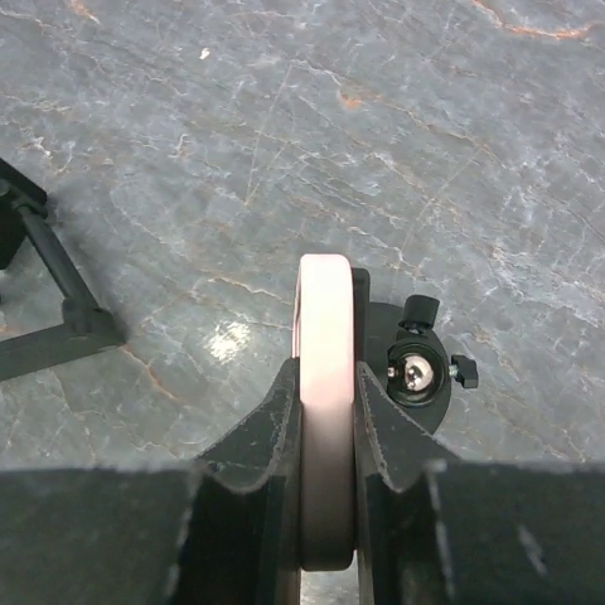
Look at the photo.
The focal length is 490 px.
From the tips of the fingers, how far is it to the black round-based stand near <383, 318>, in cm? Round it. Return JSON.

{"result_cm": 21}

